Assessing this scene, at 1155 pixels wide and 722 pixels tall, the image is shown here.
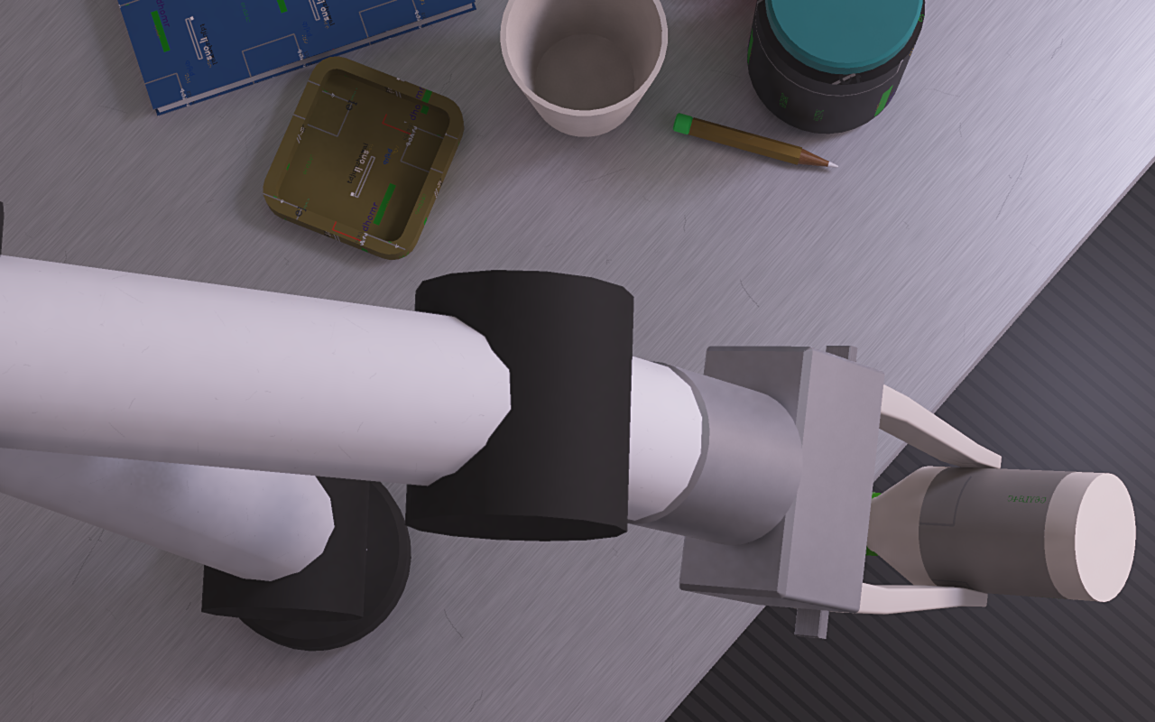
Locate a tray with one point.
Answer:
(364,158)

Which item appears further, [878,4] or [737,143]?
[737,143]

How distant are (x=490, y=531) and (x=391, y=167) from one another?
20.69 inches

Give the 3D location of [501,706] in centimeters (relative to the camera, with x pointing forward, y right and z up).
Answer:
(133.7, -4.1, -18.6)

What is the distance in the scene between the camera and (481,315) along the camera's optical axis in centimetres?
86.4

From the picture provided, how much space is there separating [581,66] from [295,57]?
0.160 metres

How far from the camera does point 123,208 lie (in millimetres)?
1389

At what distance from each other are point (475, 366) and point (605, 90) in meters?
0.569

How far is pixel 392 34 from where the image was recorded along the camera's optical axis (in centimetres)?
140.6

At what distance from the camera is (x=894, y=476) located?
2006 mm

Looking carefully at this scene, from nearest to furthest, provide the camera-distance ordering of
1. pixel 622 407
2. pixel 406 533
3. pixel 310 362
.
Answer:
pixel 310 362
pixel 622 407
pixel 406 533

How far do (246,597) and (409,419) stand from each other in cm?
37.2

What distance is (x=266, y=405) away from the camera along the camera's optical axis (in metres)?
0.803

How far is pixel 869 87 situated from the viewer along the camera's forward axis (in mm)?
1311

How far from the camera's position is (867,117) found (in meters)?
1.377

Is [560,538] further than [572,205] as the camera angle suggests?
No

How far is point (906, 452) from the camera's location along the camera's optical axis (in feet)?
6.594

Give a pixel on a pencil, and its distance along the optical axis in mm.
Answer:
(747,141), 1384 mm

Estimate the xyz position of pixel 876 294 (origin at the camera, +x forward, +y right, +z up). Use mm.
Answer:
(1377, 166, 37)
